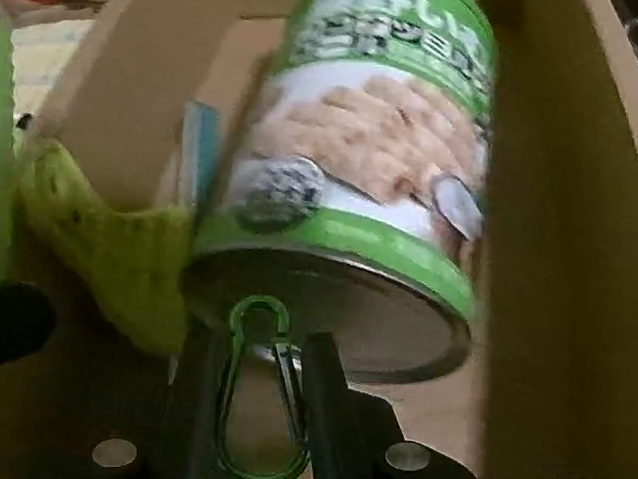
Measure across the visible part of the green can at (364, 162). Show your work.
Actual size: about 8.3 cm
Edge pixels: (248, 118), (481, 207)
Size in pixels = sqrt((481 - 248)^2 + (207 - 118)^2) = 249 px
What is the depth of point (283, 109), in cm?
18.5
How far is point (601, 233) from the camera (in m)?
0.186
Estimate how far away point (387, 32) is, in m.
0.195
